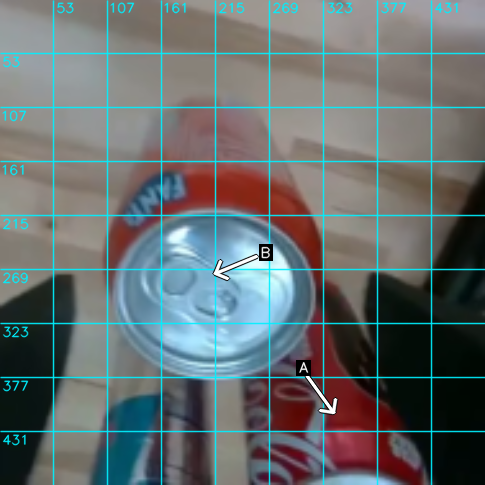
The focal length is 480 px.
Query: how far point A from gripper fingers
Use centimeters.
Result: 9.2
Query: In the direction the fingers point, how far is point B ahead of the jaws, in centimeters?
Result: 1.6
